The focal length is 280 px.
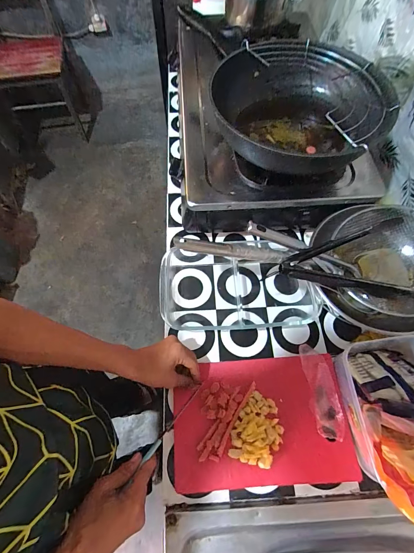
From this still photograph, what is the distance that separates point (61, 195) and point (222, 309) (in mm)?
1649

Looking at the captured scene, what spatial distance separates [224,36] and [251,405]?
680mm

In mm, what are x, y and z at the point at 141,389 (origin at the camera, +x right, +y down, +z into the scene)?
(-274, 473, 1156)

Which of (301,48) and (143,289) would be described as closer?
(301,48)

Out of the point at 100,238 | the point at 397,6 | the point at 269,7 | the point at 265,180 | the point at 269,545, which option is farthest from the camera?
the point at 100,238

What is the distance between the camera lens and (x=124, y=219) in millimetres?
1668

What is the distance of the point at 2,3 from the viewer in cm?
164.1

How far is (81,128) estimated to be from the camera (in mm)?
2006

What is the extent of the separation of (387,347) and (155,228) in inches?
52.97

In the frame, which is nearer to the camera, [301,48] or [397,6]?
[301,48]

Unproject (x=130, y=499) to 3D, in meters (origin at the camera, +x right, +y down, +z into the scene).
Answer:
(-0.095, 0.275, 0.340)

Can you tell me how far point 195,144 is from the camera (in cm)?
79.5

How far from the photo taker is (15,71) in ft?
5.152

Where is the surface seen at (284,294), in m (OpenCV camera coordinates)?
(0.156, 0.036, 0.557)

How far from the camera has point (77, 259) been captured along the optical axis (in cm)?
159.0

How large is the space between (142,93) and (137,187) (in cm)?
99.1

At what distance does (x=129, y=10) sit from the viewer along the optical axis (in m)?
1.814

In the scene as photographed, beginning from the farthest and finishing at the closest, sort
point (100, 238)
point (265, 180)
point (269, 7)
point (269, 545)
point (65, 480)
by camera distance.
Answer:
point (100, 238) → point (269, 7) → point (265, 180) → point (269, 545) → point (65, 480)

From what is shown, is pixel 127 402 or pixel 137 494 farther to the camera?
pixel 127 402

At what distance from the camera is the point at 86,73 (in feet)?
7.054

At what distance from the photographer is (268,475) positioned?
0.418 m

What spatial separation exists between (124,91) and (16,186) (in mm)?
1237

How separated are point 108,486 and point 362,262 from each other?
546 mm
